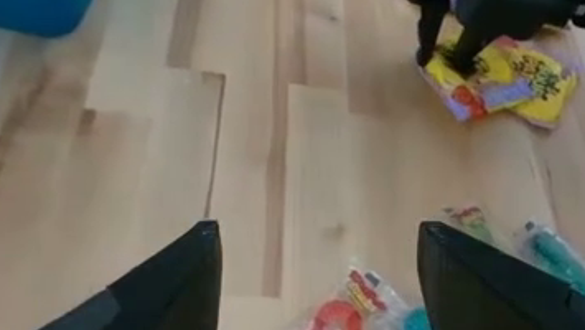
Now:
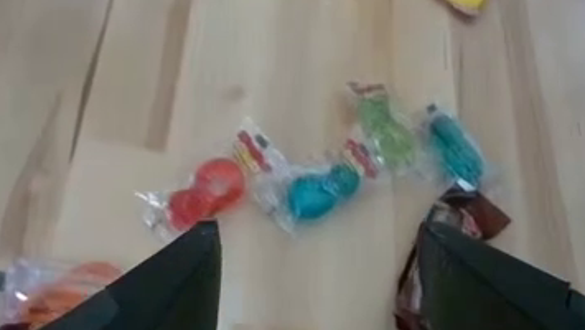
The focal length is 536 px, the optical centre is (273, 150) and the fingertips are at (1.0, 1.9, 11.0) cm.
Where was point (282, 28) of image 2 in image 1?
[372, 163]
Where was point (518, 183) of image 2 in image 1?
out of view
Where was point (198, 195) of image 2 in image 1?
out of view
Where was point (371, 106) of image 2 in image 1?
[471, 230]
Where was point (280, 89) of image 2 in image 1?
[380, 224]
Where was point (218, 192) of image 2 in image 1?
out of view
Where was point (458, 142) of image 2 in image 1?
[564, 258]
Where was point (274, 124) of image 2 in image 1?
[379, 260]
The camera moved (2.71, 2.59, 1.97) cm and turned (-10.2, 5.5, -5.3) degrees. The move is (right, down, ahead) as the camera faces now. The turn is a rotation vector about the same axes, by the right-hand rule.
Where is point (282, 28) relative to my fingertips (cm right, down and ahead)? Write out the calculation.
In image 1: (372, 163)
Lens distortion: small
Corrected for the turn = (372, 163) rotated by (10.2, -5.5, 5.3) degrees = (323, 74)
Shift in y = 74 − 28 = 46 px
Pixels from centre = 74 − 150 = -76 px
Depth = (focal length × move down − pixels from centre × move ahead) / shift = (536 × 2.59 − (-76) × 1.97) / 46 = (1388.24 − (-149.72)) / 46 = 1537.96 / 46 = 33.4 cm
Right of the camera = (x − centre x) × depth / focal length = (282 − 273) × 33.4 / 536 = 0.6 cm
Down from the camera = (y − centre y) × depth / focal length = (28 − 150) × 33.4 / 536 = -7.6 cm
Offset = (right, down, depth) − fingertips = (0.6, -7.6, 33.4) − (1.0, 1.9, 11.0) = (-0.4, -9.5, 22.4) cm
Between the fingers? no
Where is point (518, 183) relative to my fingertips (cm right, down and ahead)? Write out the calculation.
In image 1: out of view, so can't triangulate
Estimated depth ≈ 33.7 cm
Right of the camera = (x − centre x) × depth / focal length = (518 − 273) × 33.7 / 536 = 15.4 cm
Down from the camera = (y − centre y) × depth / focal length = (183 − 150) × 33.7 / 536 = 2.1 cm
Offset = (right, down, depth) − fingertips = (15.4, 2.1, 33.7) − (1.0, 1.9, 11.0) = (14.4, 0.2, 22.7) cm
Between the fingers? no
